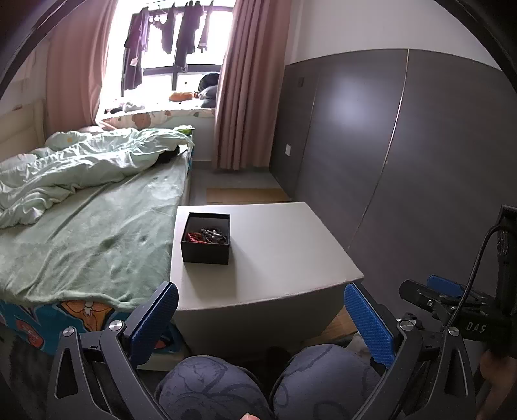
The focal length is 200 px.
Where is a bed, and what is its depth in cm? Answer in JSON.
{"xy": [97, 226], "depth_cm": 44.4}
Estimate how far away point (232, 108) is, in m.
1.55
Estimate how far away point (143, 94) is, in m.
1.95
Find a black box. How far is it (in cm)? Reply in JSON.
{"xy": [205, 254], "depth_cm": 40.4}
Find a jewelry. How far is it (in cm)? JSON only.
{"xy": [208, 236], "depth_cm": 44.2}
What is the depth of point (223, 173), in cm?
195.4
